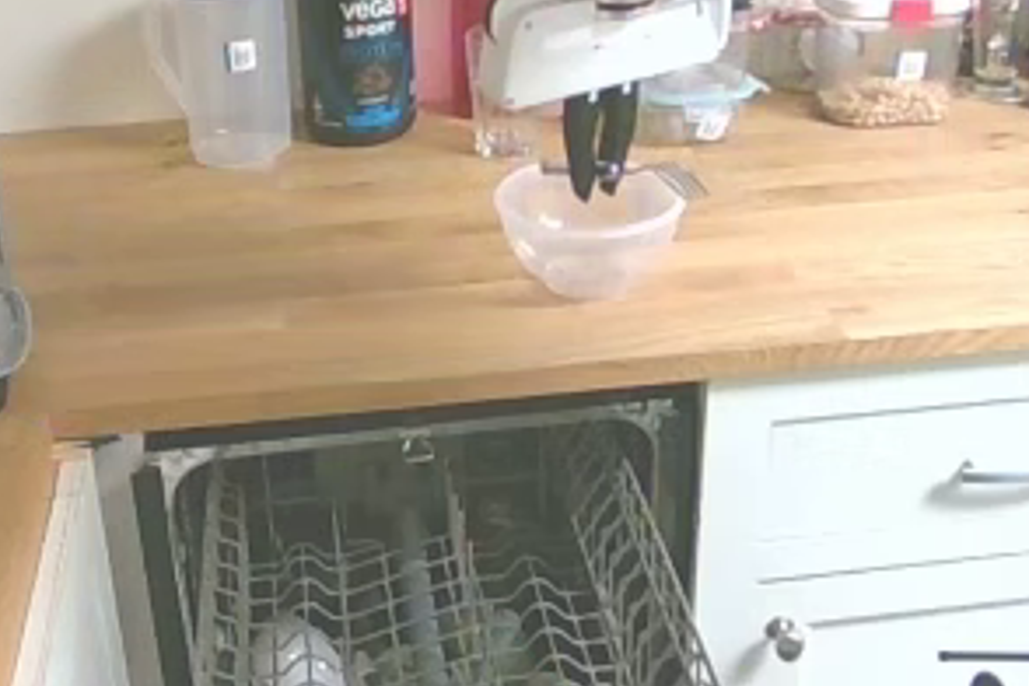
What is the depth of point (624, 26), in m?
0.979
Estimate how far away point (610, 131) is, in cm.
102.7
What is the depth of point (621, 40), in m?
0.980
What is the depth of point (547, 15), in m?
0.937
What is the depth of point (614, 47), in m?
0.980
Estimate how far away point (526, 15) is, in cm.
93.0
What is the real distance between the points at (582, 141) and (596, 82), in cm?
5.4
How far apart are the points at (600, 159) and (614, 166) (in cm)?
1.7
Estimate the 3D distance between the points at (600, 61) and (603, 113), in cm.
5.0
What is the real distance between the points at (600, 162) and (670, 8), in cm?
12.5
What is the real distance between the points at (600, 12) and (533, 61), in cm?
5.9
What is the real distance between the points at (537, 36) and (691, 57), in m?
0.148
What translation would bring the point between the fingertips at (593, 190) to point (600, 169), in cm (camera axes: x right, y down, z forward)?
0.4, -1.6, -1.0
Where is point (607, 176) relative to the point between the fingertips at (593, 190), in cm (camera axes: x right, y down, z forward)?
0.8, -1.1, -1.5
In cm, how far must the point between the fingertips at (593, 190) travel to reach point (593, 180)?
2.2
